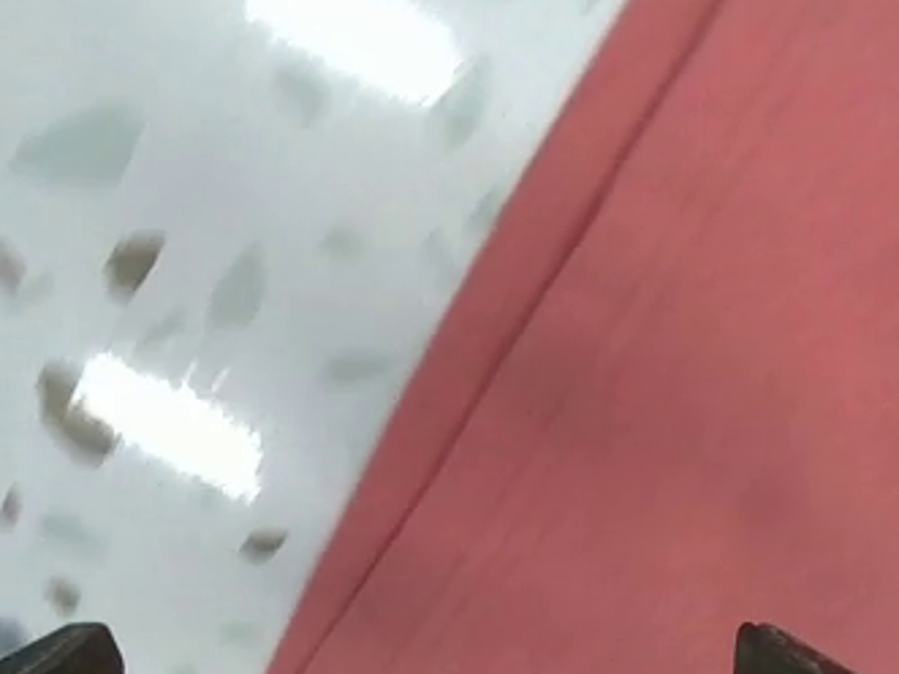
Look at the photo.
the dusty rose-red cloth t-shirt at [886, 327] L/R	right
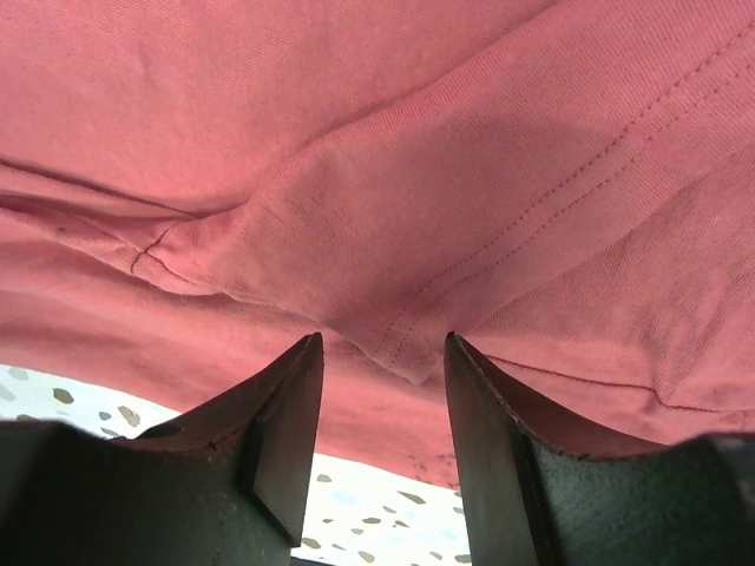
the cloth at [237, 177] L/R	left
